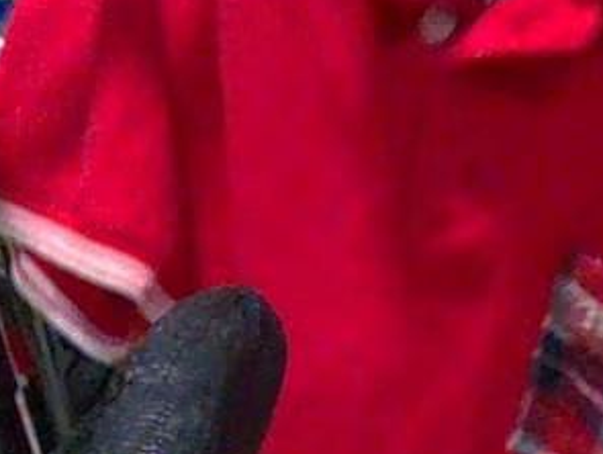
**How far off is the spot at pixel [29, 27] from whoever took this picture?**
Roughly 316 mm

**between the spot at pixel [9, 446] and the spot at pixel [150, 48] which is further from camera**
The spot at pixel [9, 446]

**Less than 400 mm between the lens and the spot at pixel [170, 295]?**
Yes

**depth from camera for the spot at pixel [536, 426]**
Roughly 308 mm

